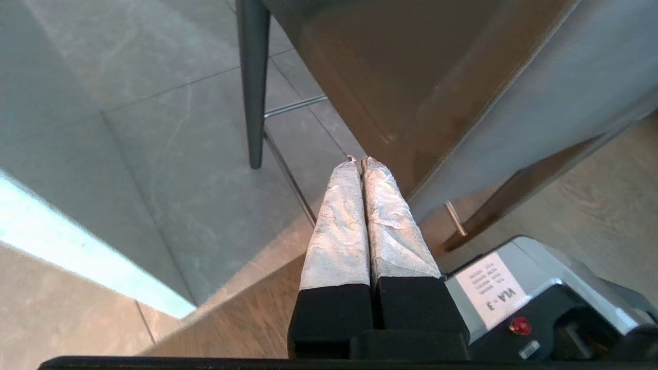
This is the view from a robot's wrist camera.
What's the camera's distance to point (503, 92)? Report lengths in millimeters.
160
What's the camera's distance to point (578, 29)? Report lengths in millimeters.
131
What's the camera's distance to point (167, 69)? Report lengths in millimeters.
1009
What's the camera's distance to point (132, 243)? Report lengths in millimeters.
436
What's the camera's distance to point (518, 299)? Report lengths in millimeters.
570
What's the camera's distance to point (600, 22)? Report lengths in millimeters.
131
